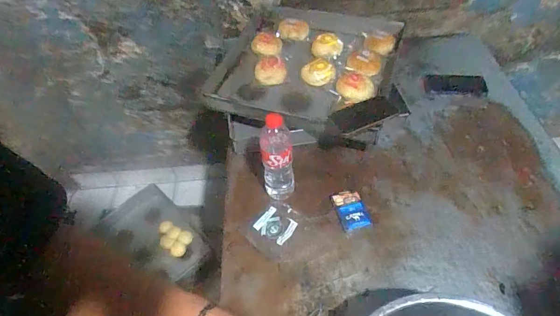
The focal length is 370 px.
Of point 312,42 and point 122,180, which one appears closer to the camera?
point 312,42

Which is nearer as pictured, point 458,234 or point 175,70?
point 458,234

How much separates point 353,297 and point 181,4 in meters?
1.06

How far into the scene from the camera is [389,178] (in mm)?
873

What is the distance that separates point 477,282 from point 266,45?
830 millimetres

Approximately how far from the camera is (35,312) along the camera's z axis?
1.060 feet

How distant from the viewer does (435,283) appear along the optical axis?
2.297 feet

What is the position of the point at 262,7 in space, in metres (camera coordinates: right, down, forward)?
(-0.060, -0.526, 1.282)

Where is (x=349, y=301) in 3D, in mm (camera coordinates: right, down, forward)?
(133, 274, 697)

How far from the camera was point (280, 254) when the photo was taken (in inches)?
29.31

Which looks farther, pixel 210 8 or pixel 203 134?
pixel 203 134

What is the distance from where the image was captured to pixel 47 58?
1.38m

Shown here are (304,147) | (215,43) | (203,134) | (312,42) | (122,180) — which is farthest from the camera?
(122,180)

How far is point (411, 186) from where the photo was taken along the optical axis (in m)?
0.87

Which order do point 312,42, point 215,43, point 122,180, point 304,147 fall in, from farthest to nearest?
point 122,180 → point 215,43 → point 312,42 → point 304,147

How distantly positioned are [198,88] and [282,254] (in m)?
0.82

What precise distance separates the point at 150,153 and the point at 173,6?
0.76 meters

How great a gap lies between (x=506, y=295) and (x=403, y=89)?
1.880ft

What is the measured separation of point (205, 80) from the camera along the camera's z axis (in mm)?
1329

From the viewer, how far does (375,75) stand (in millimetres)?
1021

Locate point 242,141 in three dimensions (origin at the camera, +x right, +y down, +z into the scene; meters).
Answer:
(-0.097, -0.043, 0.951)

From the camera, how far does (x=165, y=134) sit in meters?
1.65

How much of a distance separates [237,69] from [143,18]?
1.332 feet
